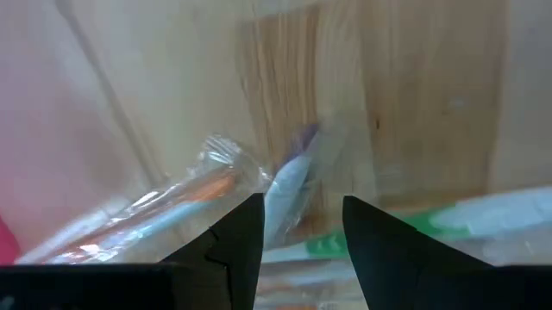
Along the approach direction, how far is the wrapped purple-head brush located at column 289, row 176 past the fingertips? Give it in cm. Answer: 1.0 cm
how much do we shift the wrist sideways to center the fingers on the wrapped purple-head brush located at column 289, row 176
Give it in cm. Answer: Left 0.6 cm
